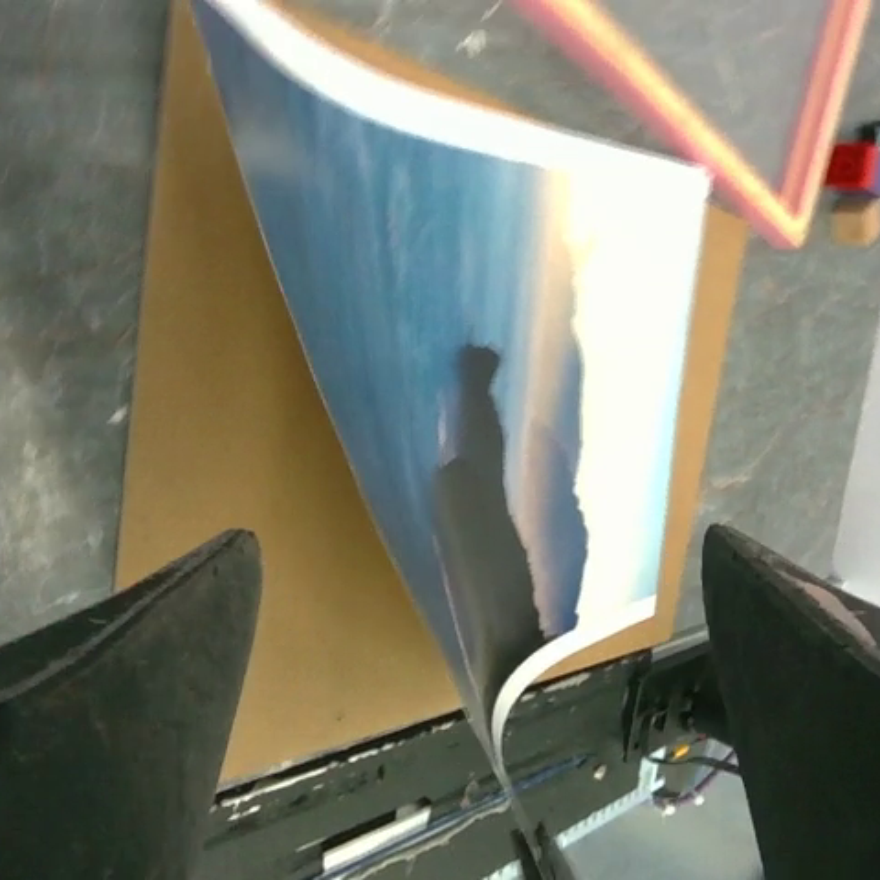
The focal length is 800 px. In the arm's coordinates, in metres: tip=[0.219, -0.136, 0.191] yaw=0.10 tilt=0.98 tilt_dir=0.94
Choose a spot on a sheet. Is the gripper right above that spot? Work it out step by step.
Sheet: at (483, 239)
Going straight down, the gripper lands at: (116, 423)
Offset right in the image ≈ 0.169 m
Offset up in the image ≈ 0.064 m
Image right, in the arm's axes = (cos(yaw), sin(yaw)) = (cos(0.10), sin(0.10)) = (0.995, 0.100)
Image up, in the arm's axes = (-sin(yaw), cos(yaw)) = (-0.100, 0.995)
Move = offset right · image right + offset up · image up = 0.169 · (0.995, 0.100) + 0.064 · (-0.100, 0.995) = (0.162, 0.081) m
Goal = tip + move = (0.219, -0.136) + (0.162, 0.081) = (0.381, -0.055) m
Length of the move = √(0.162² + 0.081²) = 0.181 m
Lined up (within 0.02 m)? 0.181 ≥ 0.02, so no
